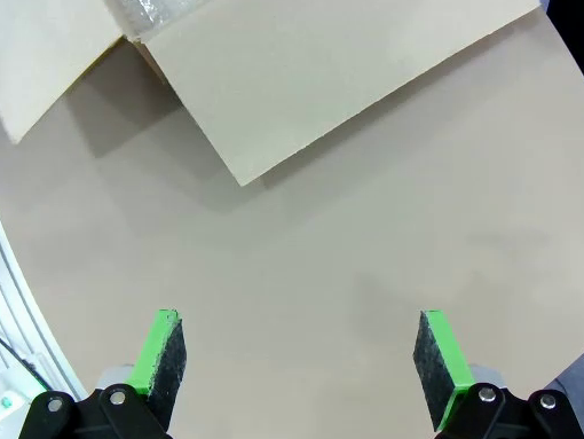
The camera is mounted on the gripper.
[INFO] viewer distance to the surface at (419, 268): 329mm
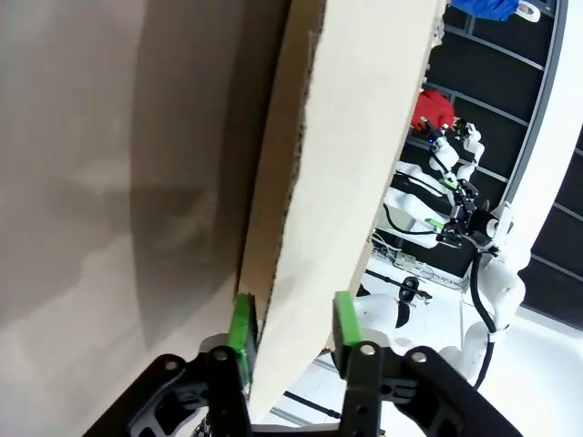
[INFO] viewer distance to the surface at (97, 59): 96mm
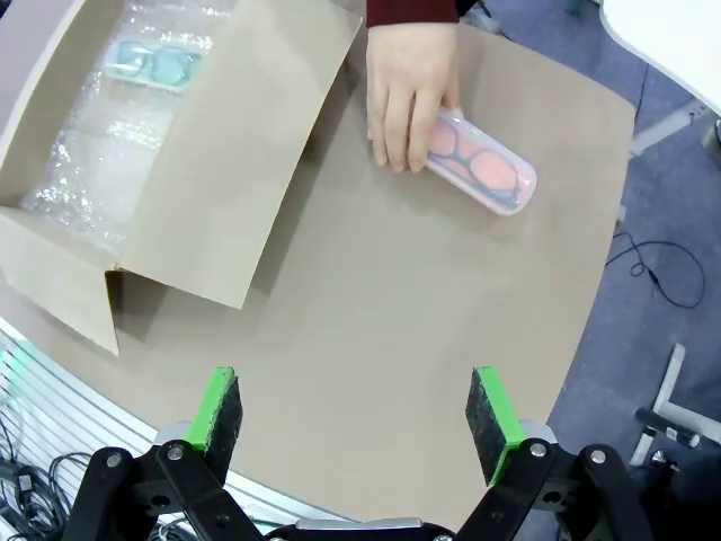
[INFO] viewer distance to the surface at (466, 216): 416mm
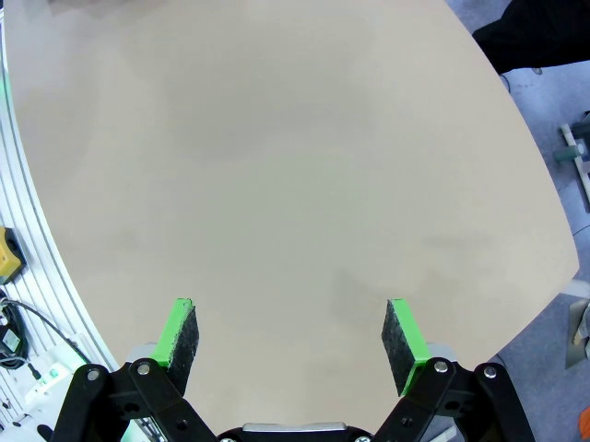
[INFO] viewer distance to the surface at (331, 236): 342mm
